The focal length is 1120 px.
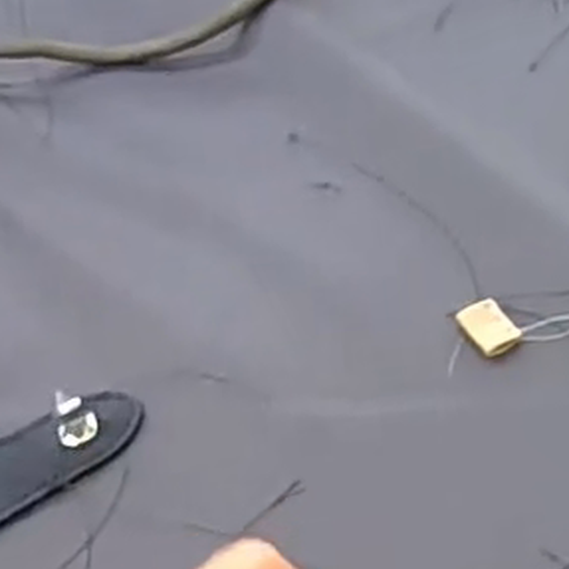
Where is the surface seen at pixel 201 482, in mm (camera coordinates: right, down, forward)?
(-26, 63, 355)

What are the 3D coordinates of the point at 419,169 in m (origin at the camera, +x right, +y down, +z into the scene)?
(0.052, -0.044, 0.428)

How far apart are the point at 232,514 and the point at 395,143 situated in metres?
0.166

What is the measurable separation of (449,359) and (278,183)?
4.15 inches

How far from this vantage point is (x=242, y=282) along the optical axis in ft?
1.329

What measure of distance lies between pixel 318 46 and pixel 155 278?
130mm

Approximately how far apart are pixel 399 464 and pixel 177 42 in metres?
0.224

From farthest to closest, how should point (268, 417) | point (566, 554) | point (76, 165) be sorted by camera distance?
point (76, 165)
point (268, 417)
point (566, 554)

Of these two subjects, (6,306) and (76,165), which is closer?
(6,306)

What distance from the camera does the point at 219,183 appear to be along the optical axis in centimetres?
43.8

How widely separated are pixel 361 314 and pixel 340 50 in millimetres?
134

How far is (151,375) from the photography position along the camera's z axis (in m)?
0.382

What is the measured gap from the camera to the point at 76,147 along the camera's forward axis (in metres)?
0.458

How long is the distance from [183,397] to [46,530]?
0.061 meters

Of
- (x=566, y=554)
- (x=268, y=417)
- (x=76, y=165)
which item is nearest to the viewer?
(x=566, y=554)

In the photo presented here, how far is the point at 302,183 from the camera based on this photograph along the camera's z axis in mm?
433

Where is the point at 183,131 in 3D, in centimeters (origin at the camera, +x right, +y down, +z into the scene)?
(-4.0, -6.1, 45.7)

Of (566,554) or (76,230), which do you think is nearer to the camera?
(566,554)

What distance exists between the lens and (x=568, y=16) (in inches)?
18.60

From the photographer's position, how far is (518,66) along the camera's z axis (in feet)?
1.496

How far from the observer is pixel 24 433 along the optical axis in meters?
0.370

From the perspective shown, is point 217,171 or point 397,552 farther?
point 217,171

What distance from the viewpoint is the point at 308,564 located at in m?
0.334
